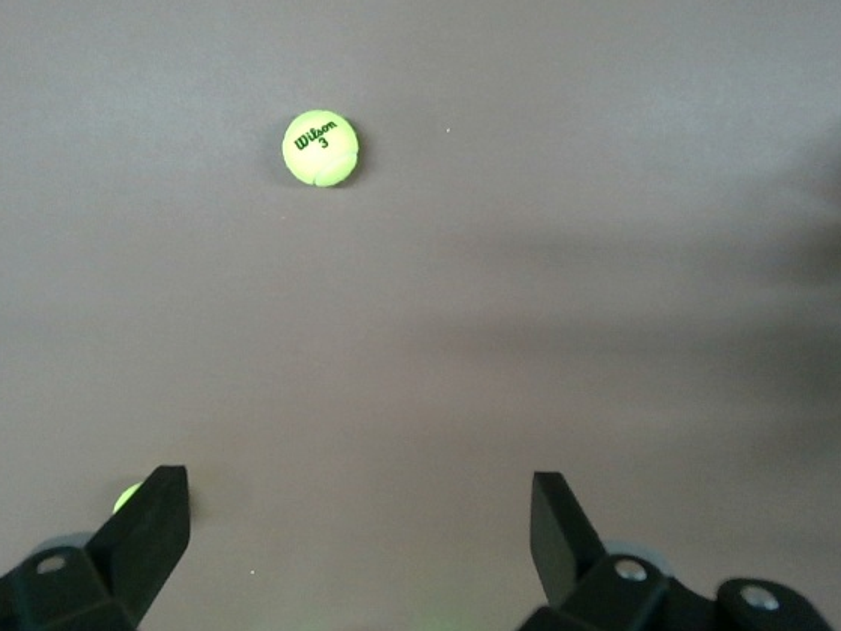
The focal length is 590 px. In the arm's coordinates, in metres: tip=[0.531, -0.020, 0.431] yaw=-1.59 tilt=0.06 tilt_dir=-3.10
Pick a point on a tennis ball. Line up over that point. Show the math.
Tennis ball: pixel (321, 145)
Spot straight below the gripper: (385, 279)
Error right in the image ~ -0.053 m
Error up in the image ~ 0.130 m
Image right, in the arm's axes = (cos(yaw), sin(yaw)) = (cos(-1.59), sin(-1.59)) = (-0.019, -1.000)
Image up, in the arm's axes = (-sin(yaw), cos(yaw)) = (1.000, -0.019)
Move = error right * image right + error up * image up = -0.053 * (-0.019, -1.000) + 0.130 * (1.000, -0.019) = (0.131, 0.051) m
Goal = tip + move = (0.531, -0.020) + (0.131, 0.051) = (0.662, 0.031) m
Distance to move = sqrt(0.131**2 + 0.051**2) = 0.141 m
Lined up before the move (within 0.02 m)? 0.141 >= 0.02, so no
